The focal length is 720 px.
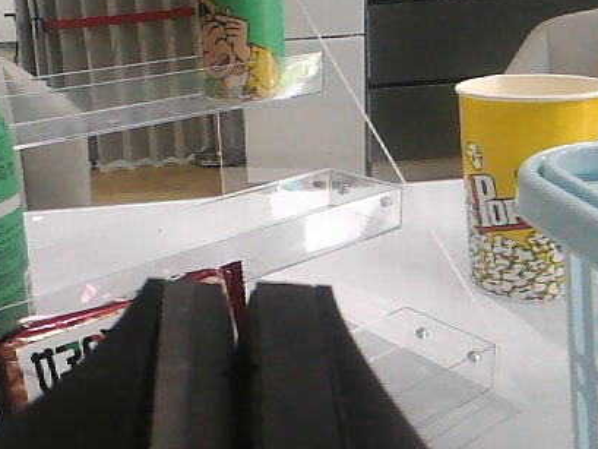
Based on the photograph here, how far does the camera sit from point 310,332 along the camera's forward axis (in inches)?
4.00

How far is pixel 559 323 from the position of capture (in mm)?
596

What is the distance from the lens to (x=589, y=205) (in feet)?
0.94

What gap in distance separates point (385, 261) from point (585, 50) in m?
1.19

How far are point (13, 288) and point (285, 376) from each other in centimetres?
30.5

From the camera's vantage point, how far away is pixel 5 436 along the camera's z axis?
2.81 inches

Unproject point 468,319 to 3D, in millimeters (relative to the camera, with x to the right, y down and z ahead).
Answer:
(137, 76, 608)

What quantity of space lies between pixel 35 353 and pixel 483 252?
421 mm

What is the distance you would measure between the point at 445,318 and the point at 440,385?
0.339 feet

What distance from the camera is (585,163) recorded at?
0.37 m

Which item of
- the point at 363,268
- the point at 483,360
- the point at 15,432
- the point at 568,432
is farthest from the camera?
the point at 363,268

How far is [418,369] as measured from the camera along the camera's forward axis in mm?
536

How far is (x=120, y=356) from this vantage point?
90mm

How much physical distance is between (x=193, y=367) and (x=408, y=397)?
1.419 feet

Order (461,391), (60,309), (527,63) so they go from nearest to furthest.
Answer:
(60,309) → (461,391) → (527,63)

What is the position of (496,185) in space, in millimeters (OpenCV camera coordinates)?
(160, -33, 601)

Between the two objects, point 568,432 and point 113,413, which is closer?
point 113,413

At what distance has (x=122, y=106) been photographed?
0.45 meters

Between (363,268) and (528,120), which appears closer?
(528,120)

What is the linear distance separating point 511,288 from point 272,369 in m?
0.57

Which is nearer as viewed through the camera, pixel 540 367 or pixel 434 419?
pixel 434 419

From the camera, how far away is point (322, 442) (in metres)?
0.08

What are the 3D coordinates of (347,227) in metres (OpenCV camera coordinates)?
(0.032, 0.002, 0.491)
